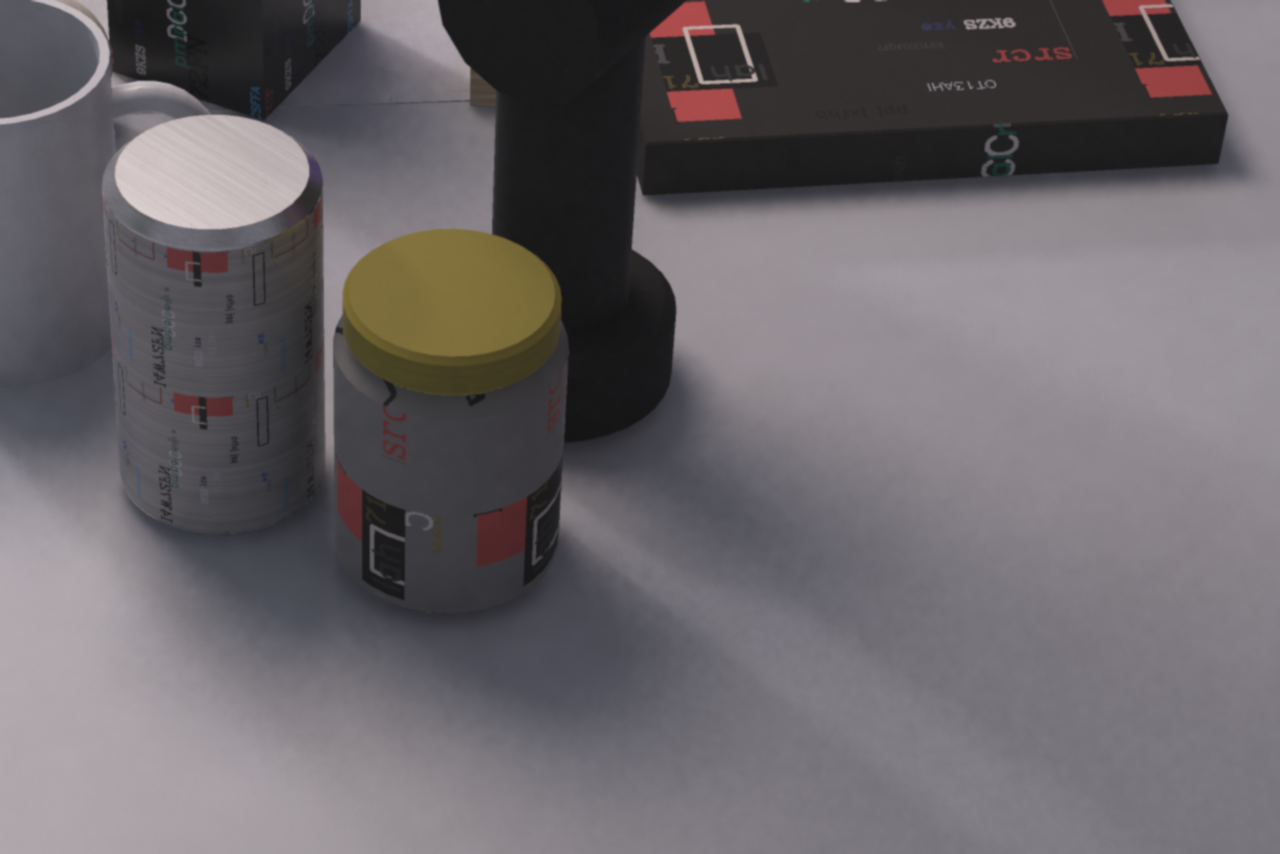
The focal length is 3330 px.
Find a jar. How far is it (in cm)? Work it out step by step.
Pixel: (449, 420)
Edges: (451, 229), (451, 613)
Apparent span = 613 - 229 = 384 px
Actual span ≈ 11.8 cm
Depth = focal length · actual span / apparent span = 3330 · 11.8 / 384 = 102.3 cm
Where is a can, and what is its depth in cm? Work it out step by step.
Pixel: (217, 322)
Edges: (211, 115), (217, 534)
Apparent span = √((217 - 211)² + (534 - 115)²) = 419 px
Actual span ≈ 13.3 cm
Depth = focal length · actual span / apparent span = 3330 · 13.3 / 419 = 105.7 cm
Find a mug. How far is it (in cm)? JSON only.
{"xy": [59, 185], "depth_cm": 106.3}
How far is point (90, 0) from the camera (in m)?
1.282
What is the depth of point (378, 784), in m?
0.980
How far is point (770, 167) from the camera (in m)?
1.206
